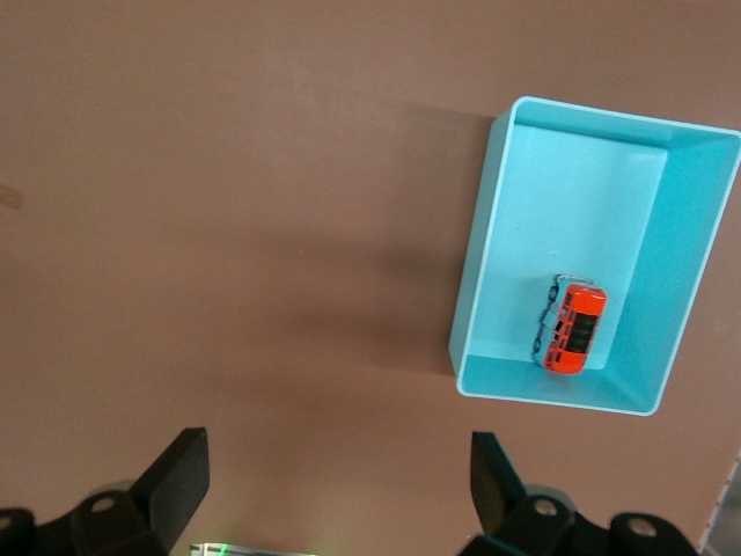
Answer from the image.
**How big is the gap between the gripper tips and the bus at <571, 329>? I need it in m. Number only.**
0.448

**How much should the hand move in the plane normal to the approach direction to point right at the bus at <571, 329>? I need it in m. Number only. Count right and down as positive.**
(0.252, 0.043)

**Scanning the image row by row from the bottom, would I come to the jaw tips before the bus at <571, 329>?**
yes

